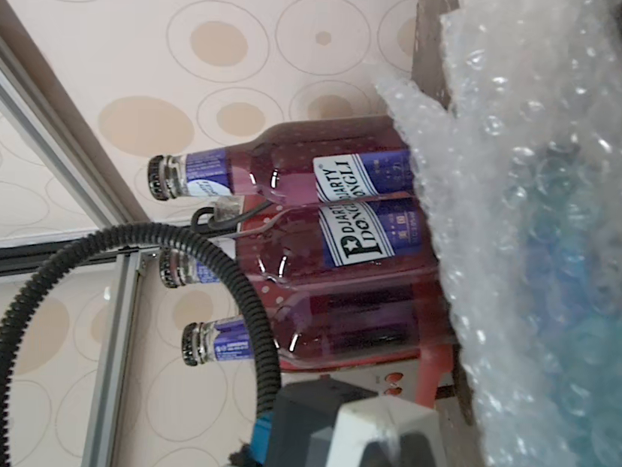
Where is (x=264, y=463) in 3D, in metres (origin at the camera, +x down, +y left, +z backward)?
(0.067, 0.013, -0.173)

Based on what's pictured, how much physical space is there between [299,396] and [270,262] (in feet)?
0.616

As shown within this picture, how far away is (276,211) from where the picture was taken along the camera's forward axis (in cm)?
36.1

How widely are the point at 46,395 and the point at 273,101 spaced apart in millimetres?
482

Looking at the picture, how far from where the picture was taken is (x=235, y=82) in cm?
60.0

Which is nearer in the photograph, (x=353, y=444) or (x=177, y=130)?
(x=353, y=444)

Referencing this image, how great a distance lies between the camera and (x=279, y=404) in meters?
0.170

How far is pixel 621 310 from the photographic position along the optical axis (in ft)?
0.352

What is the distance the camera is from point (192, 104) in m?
0.629

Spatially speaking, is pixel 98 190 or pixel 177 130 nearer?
pixel 177 130

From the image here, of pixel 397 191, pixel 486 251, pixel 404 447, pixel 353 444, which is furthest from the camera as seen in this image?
pixel 397 191

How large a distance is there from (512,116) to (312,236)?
22.8 centimetres

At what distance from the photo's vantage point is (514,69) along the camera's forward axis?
0.124 metres

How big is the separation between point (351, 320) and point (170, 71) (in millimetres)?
360

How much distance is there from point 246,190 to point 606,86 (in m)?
0.258

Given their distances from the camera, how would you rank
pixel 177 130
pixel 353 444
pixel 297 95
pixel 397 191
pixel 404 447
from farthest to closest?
1. pixel 177 130
2. pixel 297 95
3. pixel 397 191
4. pixel 353 444
5. pixel 404 447

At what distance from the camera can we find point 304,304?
36.9 centimetres

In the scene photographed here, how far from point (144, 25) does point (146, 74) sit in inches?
2.49

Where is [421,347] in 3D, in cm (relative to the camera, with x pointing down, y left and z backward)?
(8.2, -8.9, -39.9)

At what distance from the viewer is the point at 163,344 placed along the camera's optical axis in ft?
2.562

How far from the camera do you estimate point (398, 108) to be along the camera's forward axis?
15.3cm

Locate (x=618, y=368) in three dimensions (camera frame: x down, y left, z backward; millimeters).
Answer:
(28, -68, -105)

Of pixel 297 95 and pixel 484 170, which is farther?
pixel 297 95
